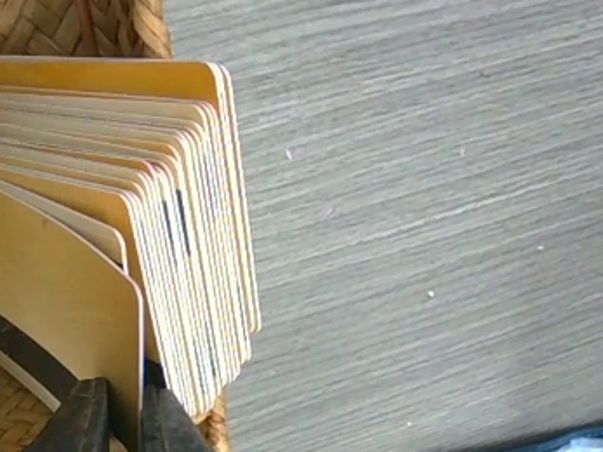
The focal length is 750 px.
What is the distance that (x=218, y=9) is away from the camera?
20.7 centimetres

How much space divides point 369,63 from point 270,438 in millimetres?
129

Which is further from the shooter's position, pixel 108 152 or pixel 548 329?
pixel 548 329

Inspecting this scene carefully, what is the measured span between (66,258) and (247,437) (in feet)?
0.477

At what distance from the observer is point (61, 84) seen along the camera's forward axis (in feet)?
0.536

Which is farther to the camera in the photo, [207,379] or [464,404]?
[464,404]

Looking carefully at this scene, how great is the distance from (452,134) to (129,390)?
160 millimetres

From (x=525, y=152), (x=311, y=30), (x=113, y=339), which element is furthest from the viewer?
(x=525, y=152)

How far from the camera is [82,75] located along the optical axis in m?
0.159

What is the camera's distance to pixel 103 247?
0.129 metres

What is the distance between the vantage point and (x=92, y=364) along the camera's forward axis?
13.7 cm

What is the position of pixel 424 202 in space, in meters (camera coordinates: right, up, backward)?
(0.038, 0.007, -0.260)

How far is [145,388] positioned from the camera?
13.0 centimetres

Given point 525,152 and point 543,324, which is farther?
point 543,324

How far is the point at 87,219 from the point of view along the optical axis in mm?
129

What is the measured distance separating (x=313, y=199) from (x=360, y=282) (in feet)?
0.120

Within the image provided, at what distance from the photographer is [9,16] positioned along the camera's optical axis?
7.17 inches

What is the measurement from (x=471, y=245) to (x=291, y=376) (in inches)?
2.99

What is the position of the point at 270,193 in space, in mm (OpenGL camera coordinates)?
(-10, 10, -233)

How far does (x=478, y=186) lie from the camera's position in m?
0.268

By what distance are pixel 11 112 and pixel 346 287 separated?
5.15 inches

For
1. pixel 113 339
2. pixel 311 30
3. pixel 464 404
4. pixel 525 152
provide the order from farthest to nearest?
pixel 464 404 → pixel 525 152 → pixel 311 30 → pixel 113 339

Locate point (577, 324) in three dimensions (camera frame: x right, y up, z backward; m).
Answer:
(0.102, -0.038, -0.312)
